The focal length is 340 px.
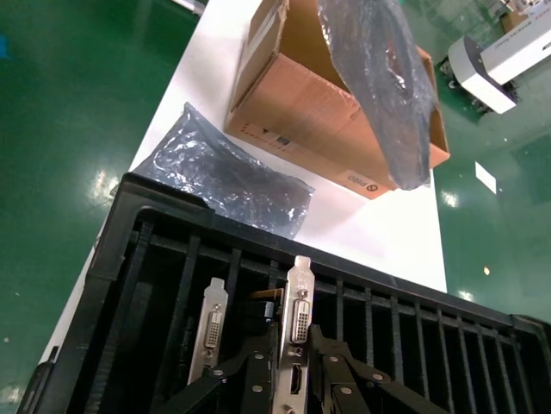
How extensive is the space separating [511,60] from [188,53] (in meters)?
3.011

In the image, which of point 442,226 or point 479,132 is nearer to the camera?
point 442,226

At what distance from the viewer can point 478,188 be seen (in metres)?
2.500

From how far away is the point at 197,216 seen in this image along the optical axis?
27.3 centimetres

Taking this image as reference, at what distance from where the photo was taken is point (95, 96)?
118.6 cm

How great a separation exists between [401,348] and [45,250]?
96.6 cm

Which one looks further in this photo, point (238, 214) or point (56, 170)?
point (56, 170)

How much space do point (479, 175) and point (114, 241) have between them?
2912 mm

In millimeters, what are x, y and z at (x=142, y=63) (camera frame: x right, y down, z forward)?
(-541, -584, 1343)

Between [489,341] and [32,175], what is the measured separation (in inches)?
46.33

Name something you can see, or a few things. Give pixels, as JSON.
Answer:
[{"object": "bracket", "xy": [299, 301]}]

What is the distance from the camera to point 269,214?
1.550ft

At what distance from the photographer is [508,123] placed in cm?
343.8

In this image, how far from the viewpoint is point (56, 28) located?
1.205 metres

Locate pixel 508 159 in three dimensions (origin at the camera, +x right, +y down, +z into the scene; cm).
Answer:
(211.5, -45.8, 305.6)

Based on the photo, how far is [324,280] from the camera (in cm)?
34.7

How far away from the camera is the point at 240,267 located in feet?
0.998

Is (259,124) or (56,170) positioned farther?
(56,170)
